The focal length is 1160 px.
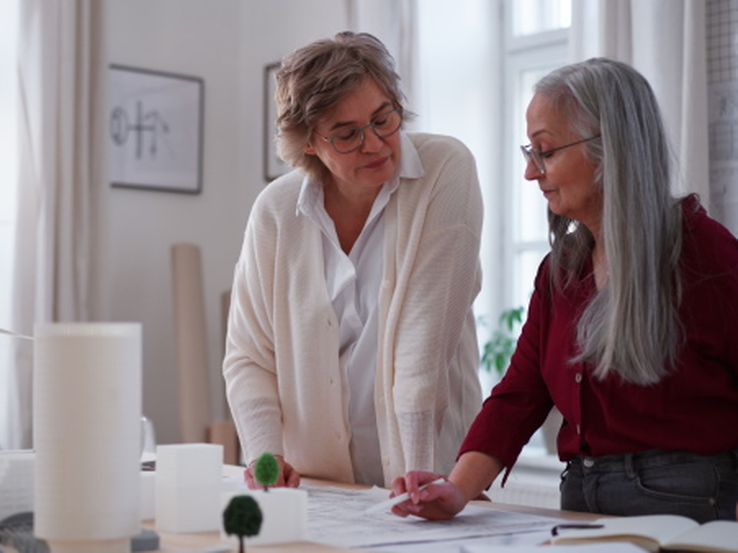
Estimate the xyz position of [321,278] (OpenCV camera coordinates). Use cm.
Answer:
(-10, 0, 232)

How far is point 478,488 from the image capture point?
192 cm

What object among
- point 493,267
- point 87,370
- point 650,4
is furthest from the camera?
point 493,267

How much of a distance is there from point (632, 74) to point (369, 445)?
91cm

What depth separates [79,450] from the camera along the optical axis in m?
1.32

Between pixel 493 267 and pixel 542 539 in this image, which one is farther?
pixel 493 267

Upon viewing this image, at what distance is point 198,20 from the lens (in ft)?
16.3

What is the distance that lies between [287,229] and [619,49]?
4.70 ft

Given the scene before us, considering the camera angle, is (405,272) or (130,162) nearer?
(405,272)

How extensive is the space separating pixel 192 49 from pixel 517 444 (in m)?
3.35

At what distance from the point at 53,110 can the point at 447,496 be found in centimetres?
298

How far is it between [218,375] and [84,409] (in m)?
3.62

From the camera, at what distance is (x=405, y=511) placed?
1.77 metres

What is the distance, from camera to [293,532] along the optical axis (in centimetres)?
154

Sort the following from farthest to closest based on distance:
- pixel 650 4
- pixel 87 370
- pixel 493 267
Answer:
pixel 493 267 > pixel 650 4 > pixel 87 370

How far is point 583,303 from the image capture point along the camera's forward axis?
1926mm

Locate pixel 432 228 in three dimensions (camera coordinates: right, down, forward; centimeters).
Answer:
(13, -9, 229)

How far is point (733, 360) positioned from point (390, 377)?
70 cm

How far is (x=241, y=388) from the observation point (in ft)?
7.74

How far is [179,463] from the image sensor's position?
1.55 meters

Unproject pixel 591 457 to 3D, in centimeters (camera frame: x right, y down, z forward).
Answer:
(36, 29, 190)

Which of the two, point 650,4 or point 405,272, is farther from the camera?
point 650,4

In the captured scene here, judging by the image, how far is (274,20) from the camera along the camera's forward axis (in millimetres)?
4940
